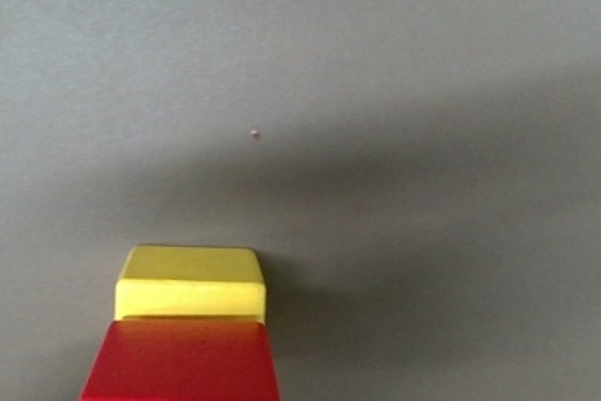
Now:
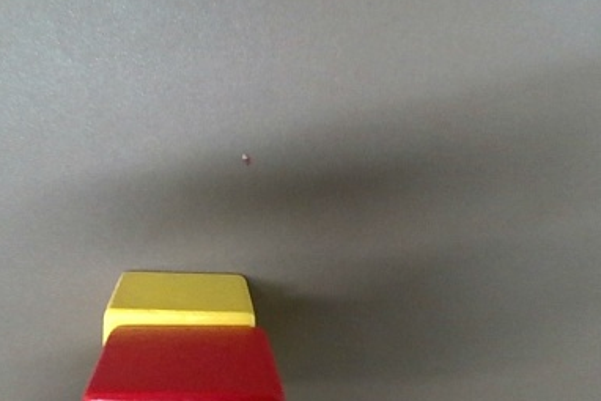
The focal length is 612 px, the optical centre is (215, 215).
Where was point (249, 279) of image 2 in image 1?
[259, 253]
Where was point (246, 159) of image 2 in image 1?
[255, 134]
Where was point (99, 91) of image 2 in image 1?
[110, 67]
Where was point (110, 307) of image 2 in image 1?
[122, 279]
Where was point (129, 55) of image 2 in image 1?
[140, 31]
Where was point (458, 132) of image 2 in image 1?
[466, 107]
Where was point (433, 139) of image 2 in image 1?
[441, 114]
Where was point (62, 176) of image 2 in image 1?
[73, 151]
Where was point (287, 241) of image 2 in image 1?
[295, 216]
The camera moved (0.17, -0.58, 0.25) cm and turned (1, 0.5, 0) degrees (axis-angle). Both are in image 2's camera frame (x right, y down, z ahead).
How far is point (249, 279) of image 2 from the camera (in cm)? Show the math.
Match in image 1: (259, 253)
Lens distortion: small
Without the rotation = (259, 253) rotated by (-1, -0.5, 0) degrees = (254, 264)
Disparity in y = 264 - 279 = -15 px
Pixels from centre = 264 - 215 = 49 px
Depth = (focal length · move down - pixels from centre · move ahead) / disparity = (612 · (-0.58) - 49 · 0.25) / (-15) = (-354.96 - 12.25) / (-15) = -367.21 / (-15) = 24.5 cm
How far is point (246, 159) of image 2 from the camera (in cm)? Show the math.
Match in image 1: (255, 134)
Lens distortion: small
Without the rotation = (255, 134) rotated by (-1, -0.5, 0) degrees = (250, 145)
Disparity in y = 145 - 159 = -14 px
Pixels from centre = 145 - 215 = -70 px
Depth = (focal length · move down - pixels from centre · move ahead) / disparity = (612 · (-0.58) - (-70) · 0.25) / (-14) = (-354.96 - (-17.5)) / (-14) = -337.46 / (-14) = 24.1 cm
